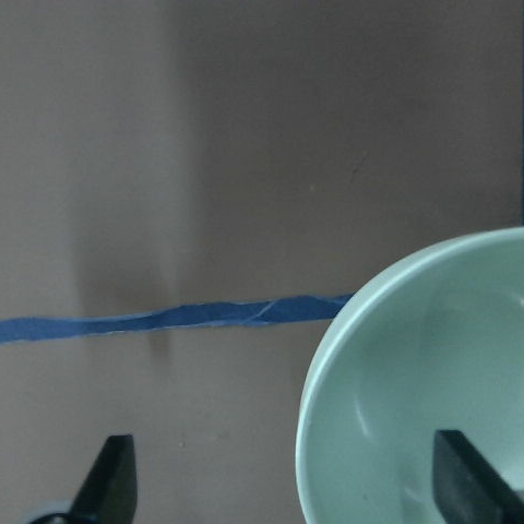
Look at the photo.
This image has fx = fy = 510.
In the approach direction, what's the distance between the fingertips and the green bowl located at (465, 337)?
About 3.5 centimeters

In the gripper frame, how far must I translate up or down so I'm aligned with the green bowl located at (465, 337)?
Up: 2.6 centimeters

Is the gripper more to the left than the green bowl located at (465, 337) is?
Yes

